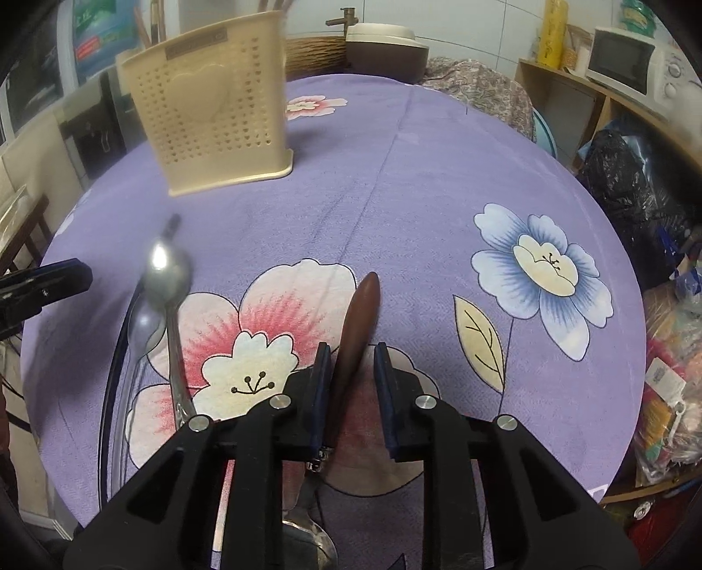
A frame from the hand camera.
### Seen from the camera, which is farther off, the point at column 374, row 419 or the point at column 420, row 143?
point at column 420, row 143

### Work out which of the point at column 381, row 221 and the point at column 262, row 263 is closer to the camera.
point at column 262, row 263

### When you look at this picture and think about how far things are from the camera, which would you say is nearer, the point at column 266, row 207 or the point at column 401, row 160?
point at column 266, row 207

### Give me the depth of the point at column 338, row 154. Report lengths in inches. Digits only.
10.1

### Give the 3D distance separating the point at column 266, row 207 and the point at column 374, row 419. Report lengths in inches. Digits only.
6.7

